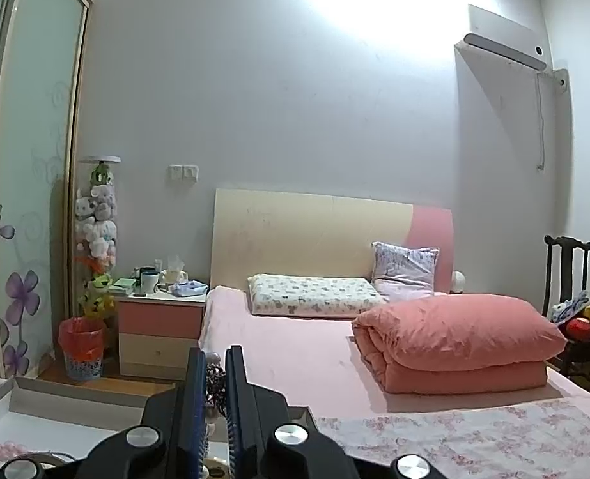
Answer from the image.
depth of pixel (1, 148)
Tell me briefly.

Roughly 1.28 meters.

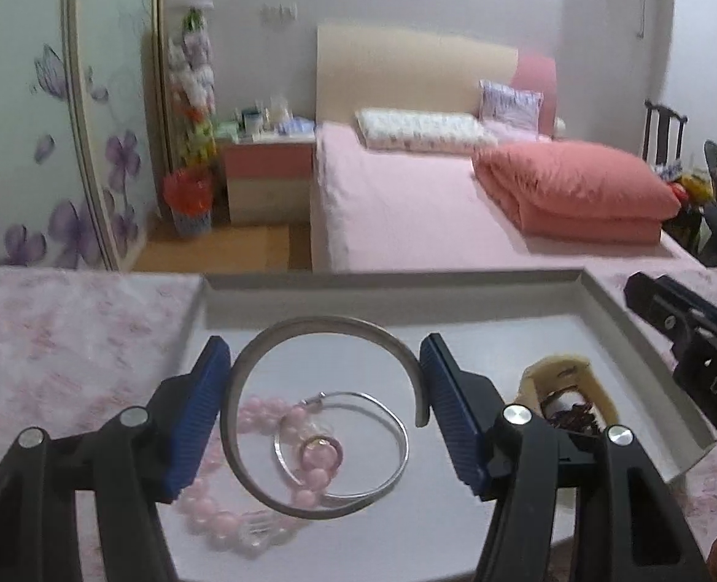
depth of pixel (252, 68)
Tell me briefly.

Roughly 1.69 meters.

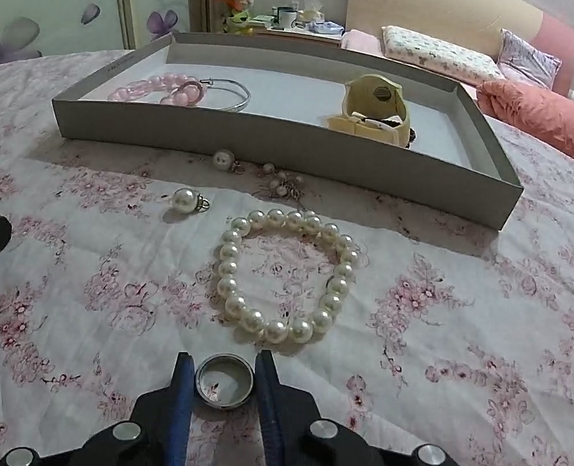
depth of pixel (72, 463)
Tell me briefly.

Roughly 0.06 meters.

